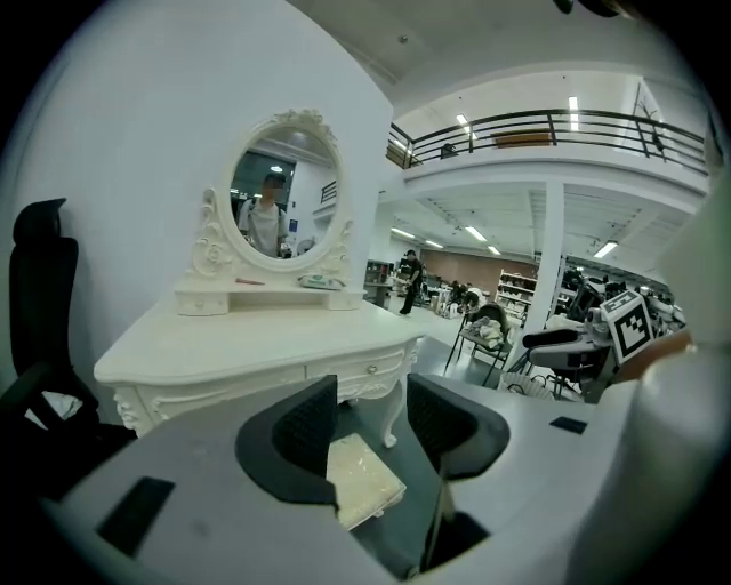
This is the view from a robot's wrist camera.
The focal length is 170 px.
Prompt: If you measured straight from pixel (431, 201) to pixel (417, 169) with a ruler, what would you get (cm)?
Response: Somewhere around 98.0 cm.

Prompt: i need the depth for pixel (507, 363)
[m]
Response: Depth: 1.886 m.

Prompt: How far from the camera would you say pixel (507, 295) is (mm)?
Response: I'd say 4611 mm.

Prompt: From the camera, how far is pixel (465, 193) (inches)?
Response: Approximately 93.2 in.

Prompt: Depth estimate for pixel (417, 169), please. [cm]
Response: Pixel (417, 169) sits about 261.6 cm away.

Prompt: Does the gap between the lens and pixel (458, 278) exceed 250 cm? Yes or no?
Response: yes

